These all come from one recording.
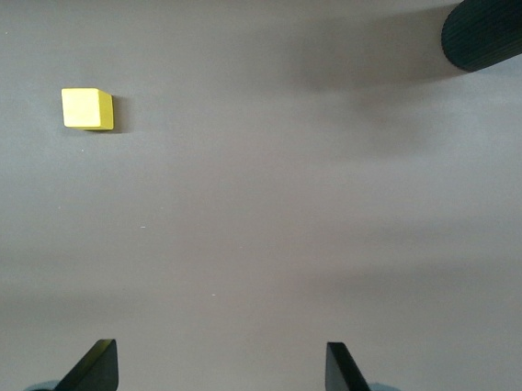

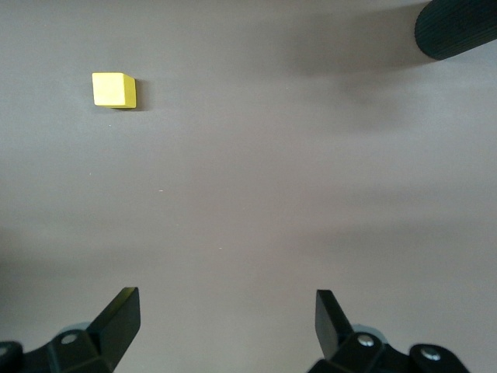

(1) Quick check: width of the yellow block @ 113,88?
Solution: 6.7 cm
